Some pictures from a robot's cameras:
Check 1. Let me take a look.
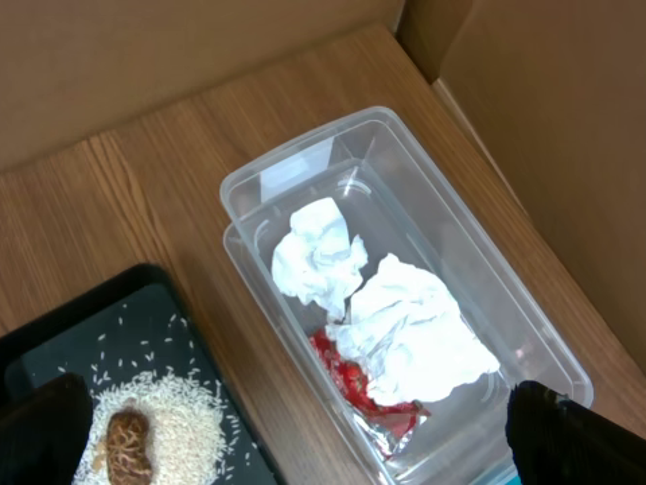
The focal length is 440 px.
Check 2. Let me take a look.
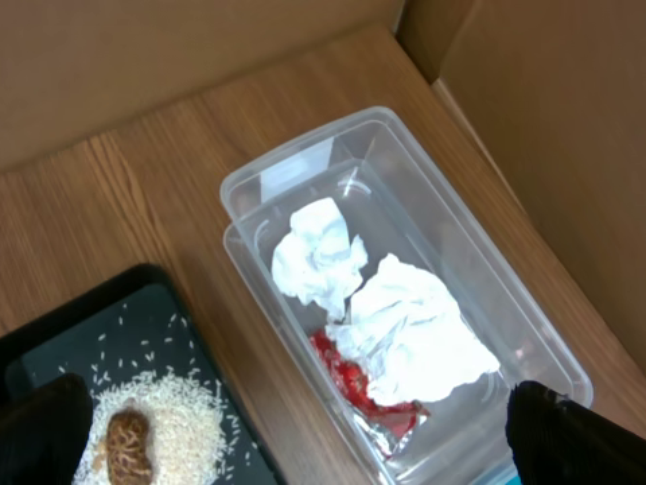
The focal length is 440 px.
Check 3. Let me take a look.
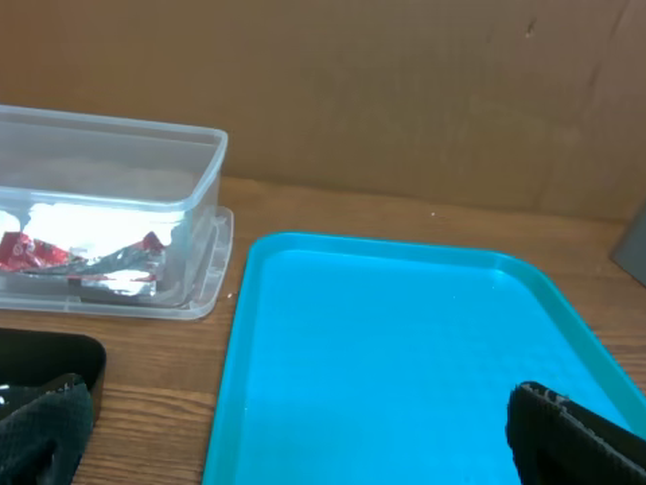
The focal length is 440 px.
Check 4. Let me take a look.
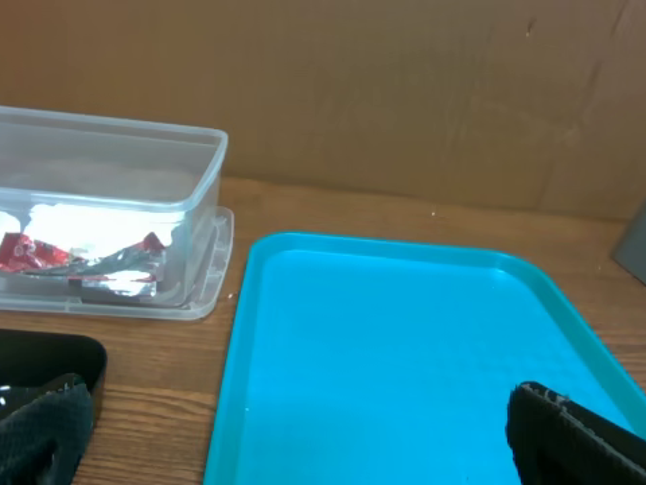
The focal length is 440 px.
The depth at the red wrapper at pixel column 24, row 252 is 31.3 centimetres.
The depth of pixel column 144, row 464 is 24.3 centimetres.
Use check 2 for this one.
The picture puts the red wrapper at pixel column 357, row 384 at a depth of 40.7 centimetres.
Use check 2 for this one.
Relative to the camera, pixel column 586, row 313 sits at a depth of 50.5 centimetres.
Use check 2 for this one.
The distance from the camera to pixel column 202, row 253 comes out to 45.3 centimetres.
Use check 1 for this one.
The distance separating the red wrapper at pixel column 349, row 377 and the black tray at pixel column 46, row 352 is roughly 28.5 centimetres.
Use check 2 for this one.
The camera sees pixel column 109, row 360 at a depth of 40.2 centimetres.
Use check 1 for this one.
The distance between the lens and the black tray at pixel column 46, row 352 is 39.5 centimetres.
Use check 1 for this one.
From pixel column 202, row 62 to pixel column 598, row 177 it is 42.8 centimetres.
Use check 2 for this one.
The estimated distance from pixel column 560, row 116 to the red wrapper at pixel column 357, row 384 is 33.5 centimetres.
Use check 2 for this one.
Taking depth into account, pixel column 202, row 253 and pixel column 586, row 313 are 43.2 centimetres apart.
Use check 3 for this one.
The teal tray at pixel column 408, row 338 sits 36.8 centimetres from the camera.
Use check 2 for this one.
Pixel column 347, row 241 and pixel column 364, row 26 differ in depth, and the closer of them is pixel column 347, row 241.
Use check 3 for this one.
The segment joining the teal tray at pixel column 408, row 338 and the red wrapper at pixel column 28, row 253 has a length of 30.4 centimetres.
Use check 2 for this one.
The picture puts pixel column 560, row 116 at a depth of 45.1 centimetres.
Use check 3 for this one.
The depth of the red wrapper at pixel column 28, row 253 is 31.3 centimetres.
